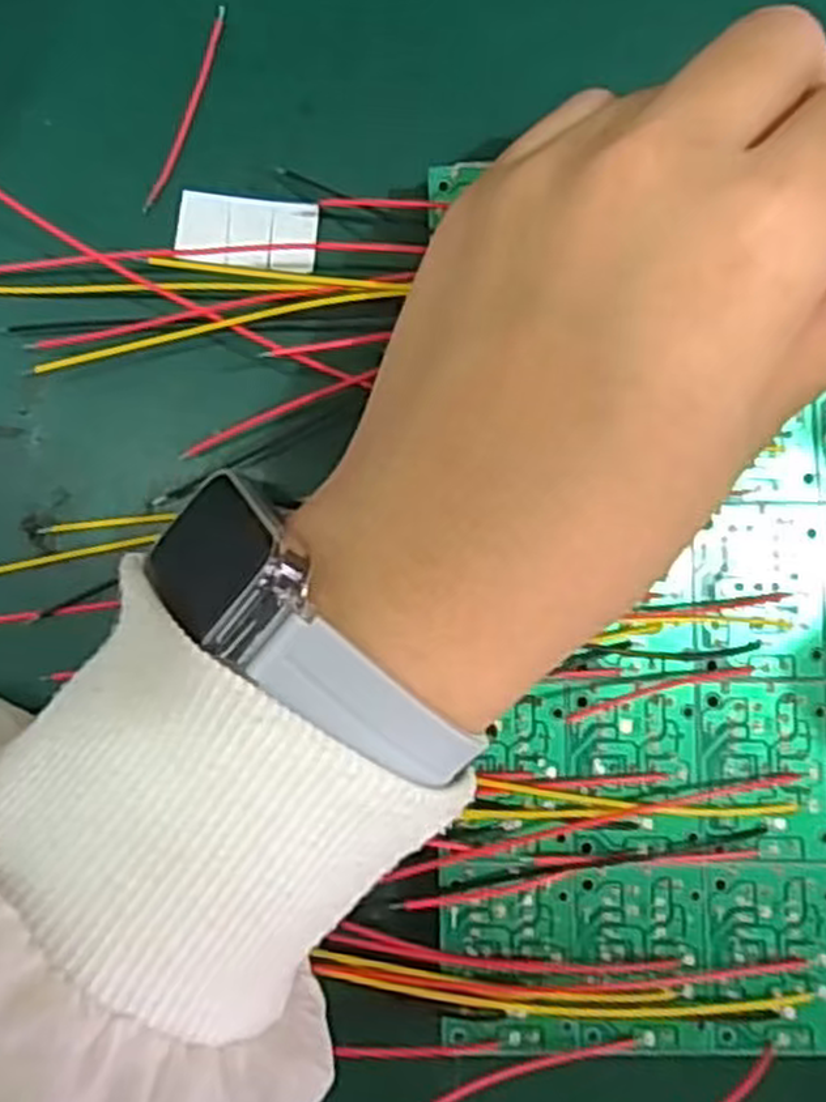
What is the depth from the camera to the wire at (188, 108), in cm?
21.3
